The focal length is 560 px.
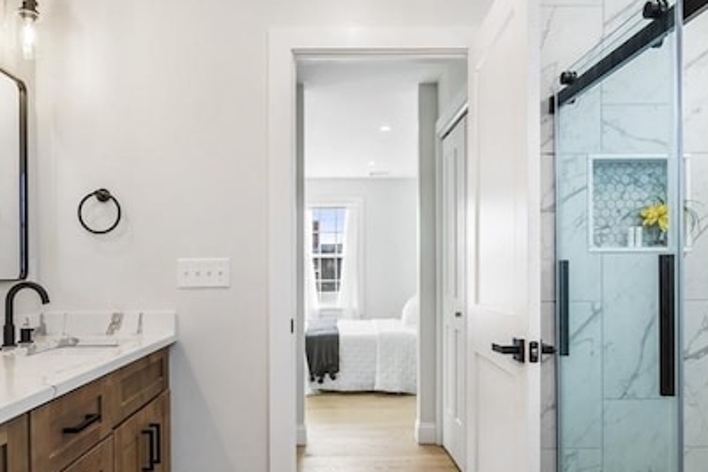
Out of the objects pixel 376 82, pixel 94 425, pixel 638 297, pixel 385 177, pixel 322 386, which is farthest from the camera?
pixel 385 177

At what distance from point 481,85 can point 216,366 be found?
1.50 meters

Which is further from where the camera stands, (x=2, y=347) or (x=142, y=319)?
(x=142, y=319)

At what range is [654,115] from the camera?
171 cm

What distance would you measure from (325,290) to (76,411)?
6.87 m

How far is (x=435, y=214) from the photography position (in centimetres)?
390

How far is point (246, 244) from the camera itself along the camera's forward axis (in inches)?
90.3

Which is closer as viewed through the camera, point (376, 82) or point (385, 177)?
point (376, 82)

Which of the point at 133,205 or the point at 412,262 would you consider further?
the point at 412,262

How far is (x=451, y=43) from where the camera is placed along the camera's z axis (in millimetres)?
2363

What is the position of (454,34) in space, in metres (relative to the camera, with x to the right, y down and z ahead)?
(0.40, -0.81, 2.37)

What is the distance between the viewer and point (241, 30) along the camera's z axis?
2355 millimetres

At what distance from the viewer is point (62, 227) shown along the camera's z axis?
2267 mm

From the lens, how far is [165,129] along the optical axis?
91.0 inches

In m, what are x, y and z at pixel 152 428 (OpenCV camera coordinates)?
(-0.73, 0.69, 1.95)

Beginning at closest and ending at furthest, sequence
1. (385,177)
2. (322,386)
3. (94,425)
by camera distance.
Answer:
(94,425) → (322,386) → (385,177)

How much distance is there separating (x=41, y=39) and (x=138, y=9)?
16.2 inches

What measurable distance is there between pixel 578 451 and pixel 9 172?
2.36 metres

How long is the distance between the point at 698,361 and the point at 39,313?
266 centimetres

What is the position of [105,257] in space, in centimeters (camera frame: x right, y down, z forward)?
(-102, 9, 226)

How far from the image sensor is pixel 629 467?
5.93 ft

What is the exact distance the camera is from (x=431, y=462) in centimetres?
333

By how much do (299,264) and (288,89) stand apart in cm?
90
